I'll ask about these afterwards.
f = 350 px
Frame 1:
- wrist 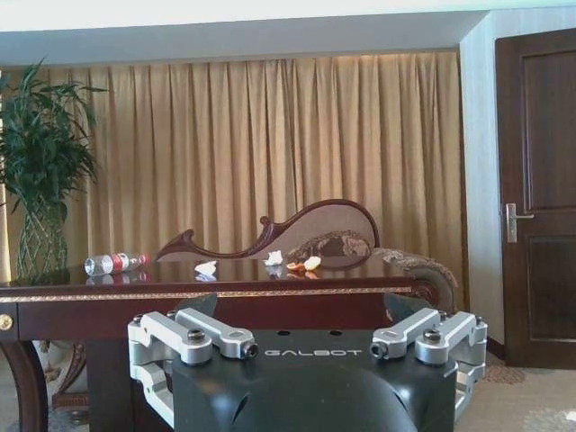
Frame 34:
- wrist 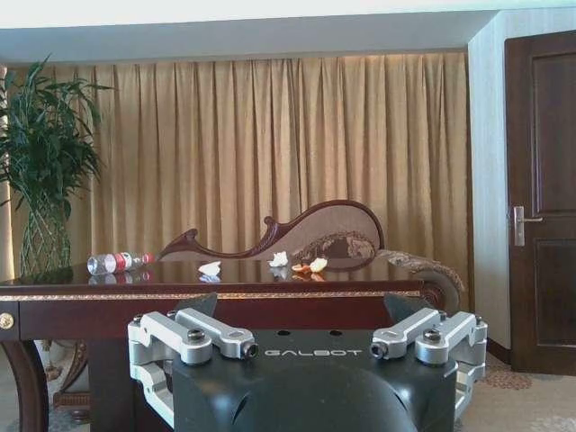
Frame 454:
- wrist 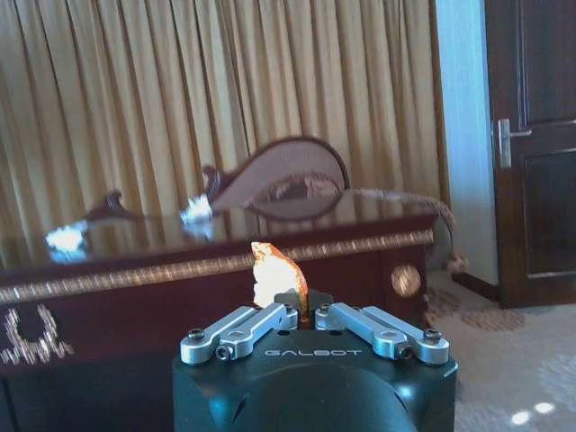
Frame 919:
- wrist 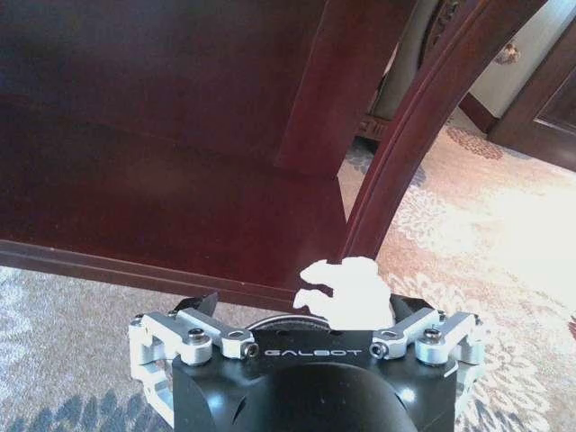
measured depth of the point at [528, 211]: 1.39 m
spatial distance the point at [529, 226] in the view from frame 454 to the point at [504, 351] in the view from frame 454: 0.70 m
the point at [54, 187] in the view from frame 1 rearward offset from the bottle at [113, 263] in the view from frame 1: 1.21 m
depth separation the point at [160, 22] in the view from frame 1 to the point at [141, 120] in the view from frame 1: 0.81 m
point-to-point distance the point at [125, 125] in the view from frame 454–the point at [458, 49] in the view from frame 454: 2.22 m
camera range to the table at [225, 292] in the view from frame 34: 0.94 m
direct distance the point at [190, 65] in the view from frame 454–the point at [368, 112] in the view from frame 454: 1.34 m
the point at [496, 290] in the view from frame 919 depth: 0.98 m
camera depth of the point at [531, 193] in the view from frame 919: 1.52 m
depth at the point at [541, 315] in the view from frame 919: 0.96 m
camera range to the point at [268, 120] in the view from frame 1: 3.09 m
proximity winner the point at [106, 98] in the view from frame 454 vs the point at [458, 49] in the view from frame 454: the point at [458, 49] in the view from frame 454
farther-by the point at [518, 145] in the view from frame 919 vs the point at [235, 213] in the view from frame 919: 1.03 m
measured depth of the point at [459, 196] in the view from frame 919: 1.32 m
